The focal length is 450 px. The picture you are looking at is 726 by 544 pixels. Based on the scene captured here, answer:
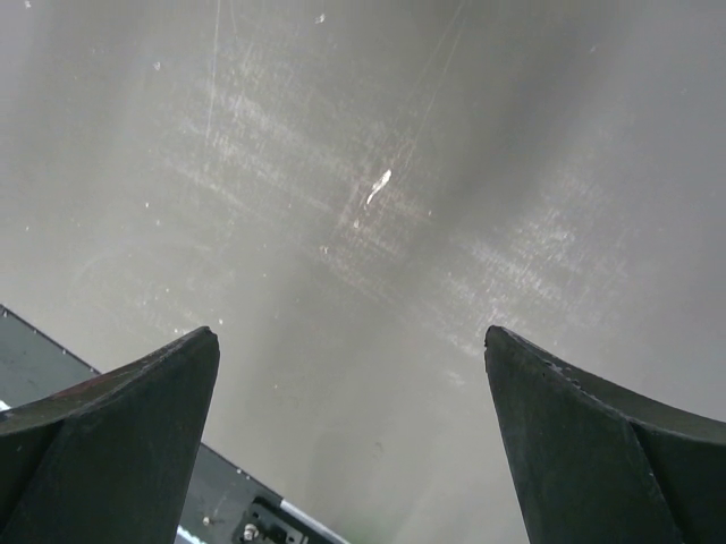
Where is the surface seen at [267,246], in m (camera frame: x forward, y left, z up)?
(0.336, 0.072, 0.022)

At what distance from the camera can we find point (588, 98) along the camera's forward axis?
0.248 meters

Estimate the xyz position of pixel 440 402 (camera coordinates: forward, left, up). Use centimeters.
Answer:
(33.5, -5.9, -9.6)

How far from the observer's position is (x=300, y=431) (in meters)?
0.382

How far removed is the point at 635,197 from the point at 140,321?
15.56 inches

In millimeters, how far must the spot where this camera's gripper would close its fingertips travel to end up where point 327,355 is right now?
207

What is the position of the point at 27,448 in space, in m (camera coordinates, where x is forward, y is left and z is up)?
(0.063, 0.048, -0.025)

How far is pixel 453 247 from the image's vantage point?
0.972ft

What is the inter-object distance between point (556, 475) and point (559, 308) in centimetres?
21.1

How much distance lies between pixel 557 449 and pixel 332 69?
0.852 ft

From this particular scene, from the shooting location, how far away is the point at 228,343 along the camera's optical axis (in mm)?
376

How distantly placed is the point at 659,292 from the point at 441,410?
0.167 m

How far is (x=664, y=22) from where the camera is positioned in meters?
0.228

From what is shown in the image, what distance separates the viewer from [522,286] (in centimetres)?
29.1

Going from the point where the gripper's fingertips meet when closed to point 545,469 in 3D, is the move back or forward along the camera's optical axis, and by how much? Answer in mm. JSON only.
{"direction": "back", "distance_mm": 46}

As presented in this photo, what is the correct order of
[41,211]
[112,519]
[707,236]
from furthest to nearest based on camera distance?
1. [41,211]
2. [707,236]
3. [112,519]

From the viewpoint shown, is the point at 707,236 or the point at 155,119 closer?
the point at 707,236

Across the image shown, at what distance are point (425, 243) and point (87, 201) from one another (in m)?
0.288

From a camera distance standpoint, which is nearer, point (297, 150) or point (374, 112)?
point (374, 112)

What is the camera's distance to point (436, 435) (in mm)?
345

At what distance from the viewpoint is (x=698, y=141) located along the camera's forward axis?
0.239m

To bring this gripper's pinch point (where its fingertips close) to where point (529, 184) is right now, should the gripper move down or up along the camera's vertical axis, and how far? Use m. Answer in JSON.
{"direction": "up", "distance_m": 0.076}

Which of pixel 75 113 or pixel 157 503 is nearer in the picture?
pixel 157 503

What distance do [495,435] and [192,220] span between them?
285mm

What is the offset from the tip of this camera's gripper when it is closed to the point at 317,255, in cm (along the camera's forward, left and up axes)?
(17.8, 3.0, 3.5)

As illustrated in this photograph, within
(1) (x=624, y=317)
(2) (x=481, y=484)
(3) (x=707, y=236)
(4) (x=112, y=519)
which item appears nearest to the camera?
(4) (x=112, y=519)

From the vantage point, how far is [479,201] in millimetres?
282
